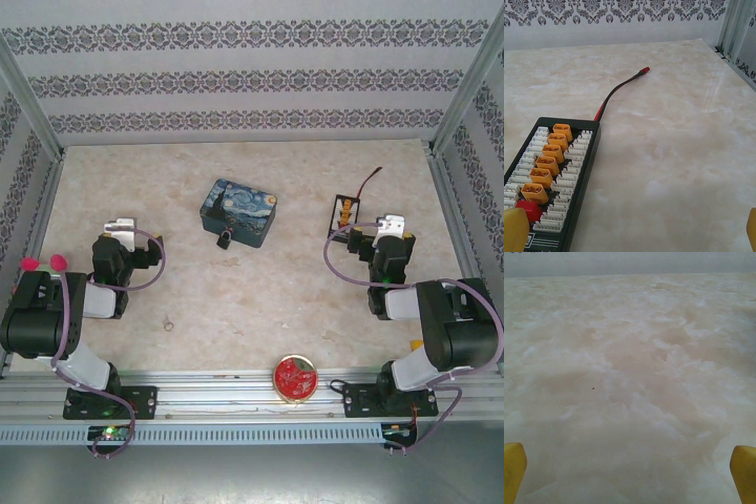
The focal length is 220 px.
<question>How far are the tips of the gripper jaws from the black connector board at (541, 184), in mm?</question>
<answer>118 millimeters</answer>
